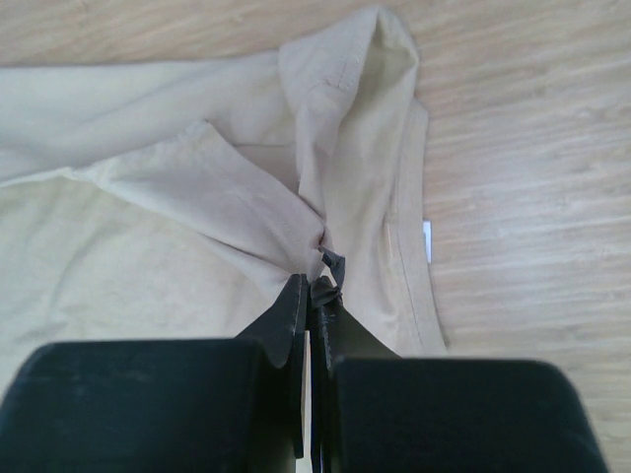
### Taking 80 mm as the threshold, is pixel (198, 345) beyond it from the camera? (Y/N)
N.

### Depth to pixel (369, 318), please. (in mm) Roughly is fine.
293

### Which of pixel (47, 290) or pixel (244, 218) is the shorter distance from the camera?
pixel (244, 218)

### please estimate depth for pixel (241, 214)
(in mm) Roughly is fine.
262

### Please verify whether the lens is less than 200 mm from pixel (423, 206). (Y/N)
N.

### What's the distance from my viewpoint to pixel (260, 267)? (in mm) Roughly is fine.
258

